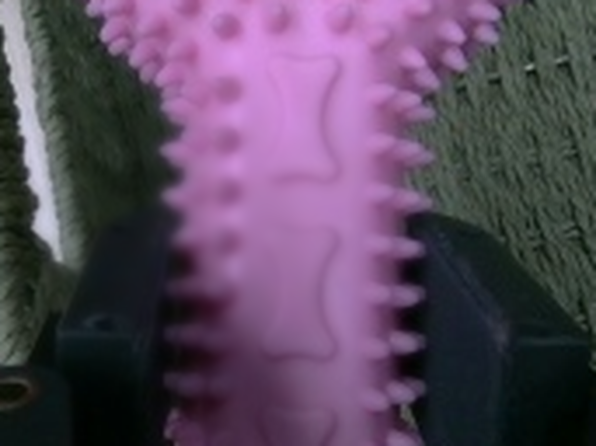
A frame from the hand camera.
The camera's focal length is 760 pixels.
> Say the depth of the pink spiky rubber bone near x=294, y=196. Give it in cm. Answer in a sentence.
The pink spiky rubber bone near x=294, y=196 sits 7.6 cm from the camera.
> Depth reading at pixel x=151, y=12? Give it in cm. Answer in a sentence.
From the viewpoint of this photo, pixel x=151, y=12 is 7.7 cm away.
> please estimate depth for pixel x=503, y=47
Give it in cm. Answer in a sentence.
From the viewpoint of this photo, pixel x=503, y=47 is 23.7 cm away.
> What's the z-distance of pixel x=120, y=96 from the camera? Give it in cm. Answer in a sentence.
The camera depth at pixel x=120, y=96 is 23.8 cm.
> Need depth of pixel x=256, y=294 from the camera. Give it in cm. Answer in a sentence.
The distance from the camera to pixel x=256, y=294 is 7.5 cm.
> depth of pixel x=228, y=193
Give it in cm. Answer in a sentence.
From the lens, pixel x=228, y=193 is about 7.5 cm away.
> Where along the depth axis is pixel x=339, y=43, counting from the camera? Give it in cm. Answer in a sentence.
Pixel x=339, y=43 appears at a camera distance of 7.6 cm.
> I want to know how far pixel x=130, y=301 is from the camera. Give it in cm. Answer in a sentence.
In camera coordinates, pixel x=130, y=301 has a depth of 7.2 cm.
